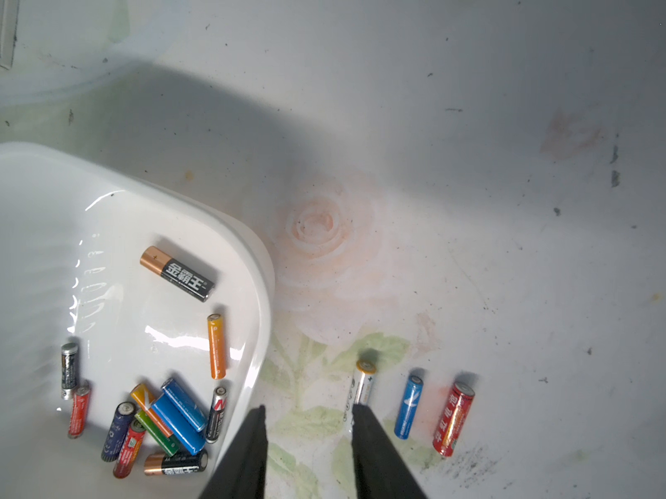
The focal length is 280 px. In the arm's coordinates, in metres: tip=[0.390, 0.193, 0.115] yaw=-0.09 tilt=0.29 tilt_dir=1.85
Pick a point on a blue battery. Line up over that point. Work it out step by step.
Blue battery: pixel (413, 389)
Where the gripper would land: (317, 302)
Error right in the image ≈ 0.067 m
Error up in the image ≈ -0.052 m
Image right, in the arm's axes = (cos(yaw), sin(yaw)) = (cos(-0.09), sin(-0.09)) = (0.996, -0.090)
Image up, in the arm's axes = (-sin(yaw), cos(yaw)) = (0.090, 0.996)
Move = error right × image right + error up × image up = 0.067 × (0.996, -0.090) + (-0.052) × (0.090, 0.996) = (0.062, -0.058) m
Goal = tip + move = (0.390, 0.193) + (0.062, -0.058) = (0.452, 0.135) m
Distance to move = √(0.062² + (-0.058)²) = 0.085 m
Already lined up (within 0.02 m)? 0.085 ≥ 0.02, so no
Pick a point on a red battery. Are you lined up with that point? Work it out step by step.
Red battery: pixel (446, 432)
Where the gripper would land: (317, 302)
Error right in the image ≈ 0.092 m
Error up in the image ≈ -0.081 m
Image right, in the arm's axes = (cos(yaw), sin(yaw)) = (cos(-0.09), sin(-0.09)) = (0.996, -0.090)
Image up, in the arm's axes = (-sin(yaw), cos(yaw)) = (0.090, 0.996)
Move = error right × image right + error up × image up = 0.092 × (0.996, -0.090) + (-0.081) × (0.090, 0.996) = (0.084, -0.089) m
Goal = tip + move = (0.390, 0.193) + (0.084, -0.089) = (0.474, 0.104) m
Distance to move = √(0.084² + (-0.089)²) = 0.122 m
Lined up (within 0.02 m)? 0.122 ≥ 0.02, so no
